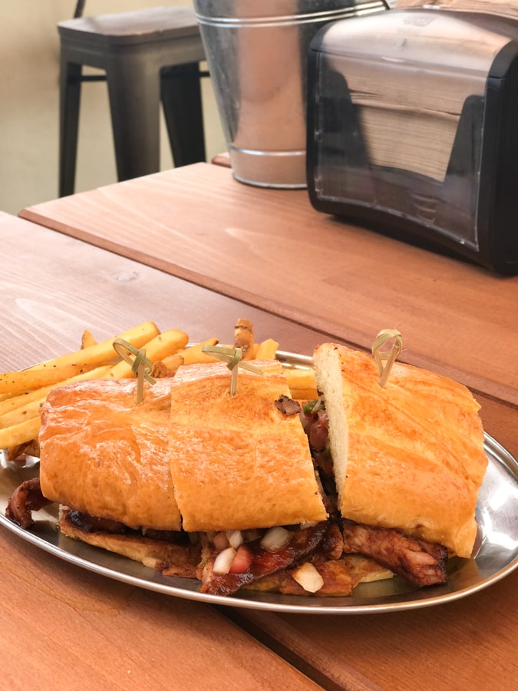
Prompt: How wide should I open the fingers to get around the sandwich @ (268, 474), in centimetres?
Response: 10.2 cm.

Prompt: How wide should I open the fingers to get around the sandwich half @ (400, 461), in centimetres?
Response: 6.9 cm.

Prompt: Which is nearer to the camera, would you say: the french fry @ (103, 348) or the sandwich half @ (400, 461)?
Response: The sandwich half.

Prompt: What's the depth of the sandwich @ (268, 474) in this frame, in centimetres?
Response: 54.9 cm.

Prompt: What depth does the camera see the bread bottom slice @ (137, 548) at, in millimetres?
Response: 563 mm.

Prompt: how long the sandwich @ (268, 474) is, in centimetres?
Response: 20.6 cm.

